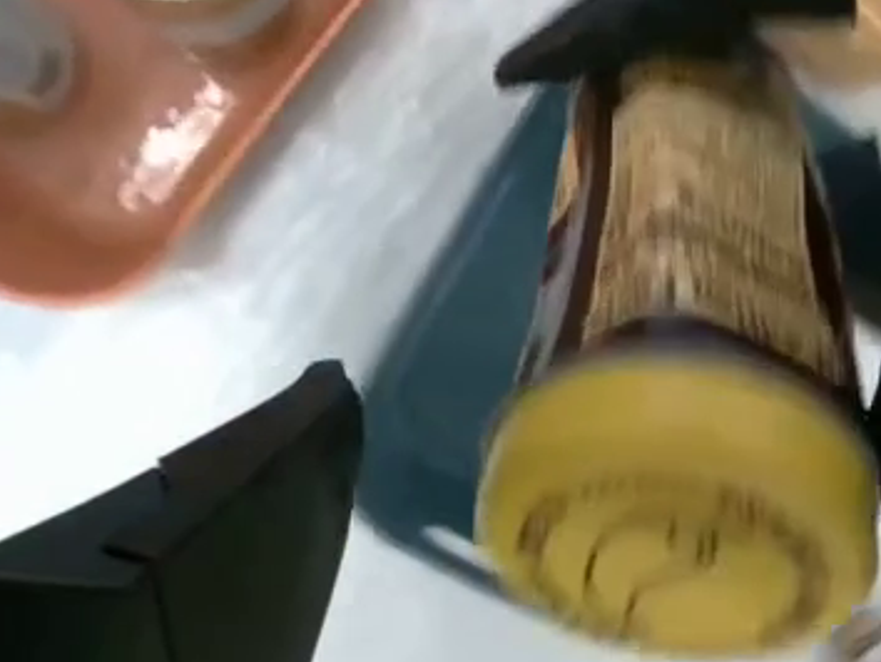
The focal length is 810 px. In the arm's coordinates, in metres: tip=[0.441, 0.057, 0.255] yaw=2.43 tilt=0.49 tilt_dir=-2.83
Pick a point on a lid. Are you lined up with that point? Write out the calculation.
Lid: at (683, 508)
Going straight down, the gripper lands at: (614, 404)
Offset right in the picture ≈ 0.000 m
Offset up in the picture ≈ -0.009 m
Picture right, in the arm's axes = (cos(yaw), sin(yaw)) = (cos(2.43), sin(2.43)) = (-0.757, 0.653)
Picture up, in the arm's axes = (-sin(yaw), cos(yaw)) = (-0.653, -0.757)
Move = offset right × picture right + offset up × picture up = 0.000 × (-0.757, 0.653) + (-0.009) × (-0.653, -0.757) = (0.006, 0.007) m
Goal = tip + move = (0.441, 0.057) + (0.006, 0.007) = (0.447, 0.064) m
Distance to move = √(0.006² + 0.007²) = 0.009 m
Lined up (within 0.02 m)? 0.009 < 0.02, so yes
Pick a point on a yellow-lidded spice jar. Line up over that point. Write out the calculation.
Yellow-lidded spice jar: at (695, 282)
Going straight down, the gripper lands at: (614, 404)
Offset right in the picture ≈ 0.006 m
Offset up in the picture ≈ 0.016 m
Picture right, in the arm's axes = (cos(yaw), sin(yaw)) = (cos(2.43), sin(2.43)) = (-0.757, 0.653)
Picture up, in the arm's axes = (-sin(yaw), cos(yaw)) = (-0.653, -0.757)
Move = offset right × picture right + offset up × picture up = 0.006 × (-0.757, 0.653) + 0.016 × (-0.653, -0.757) = (-0.015, -0.008) m
Goal = tip + move = (0.441, 0.057) + (-0.015, -0.008) = (0.426, 0.049) m
Distance to move = √((-0.015)² + (-0.008)²) = 0.017 m
Already lined up (within 0.02 m)? 0.017 < 0.02, so yes
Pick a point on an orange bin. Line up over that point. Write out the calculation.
Orange bin: at (110, 217)
Going straight down, the gripper lands at: (614, 404)
Offset right in the picture ≈ -0.116 m
Offset up in the picture ≈ 0.050 m
Picture right, in the arm's axes = (cos(yaw), sin(yaw)) = (cos(2.43), sin(2.43)) = (-0.757, 0.653)
Picture up, in the arm's axes = (-sin(yaw), cos(yaw)) = (-0.653, -0.757)
Move = offset right × picture right + offset up × picture up = -0.116 × (-0.757, 0.653) + 0.050 × (-0.653, -0.757) = (0.055, -0.114) m
Goal = tip + move = (0.441, 0.057) + (0.055, -0.114) = (0.496, -0.057) m
Distance to move = √(0.055² + (-0.114)²) = 0.127 m
Already lined up (within 0.02 m)? 0.127 ≥ 0.02, so no
